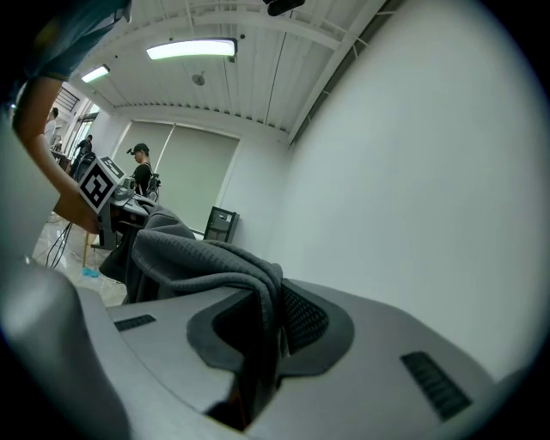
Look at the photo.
1. What's the depth of pixel 182,151 in this frame?
A. 1.1 meters
B. 2.2 meters
B. 2.2 meters
2. Ranking pixel 351,108 and pixel 270,174 by distance from the camera, which comes out farther?
A. pixel 270,174
B. pixel 351,108
A. pixel 270,174
3. Assess if pixel 250,101 is at a larger distance from the camera than pixel 259,140.
A. No
B. Yes
A. No
4. What's the z-distance of pixel 288,179 from the camera?
A. 1.1 meters
B. 0.6 meters
C. 0.3 meters
D. 2.1 meters
D. 2.1 meters
5. What's the distance from my viewpoint to pixel 218,137?
A. 2.3 meters
B. 1.3 meters
A. 2.3 meters
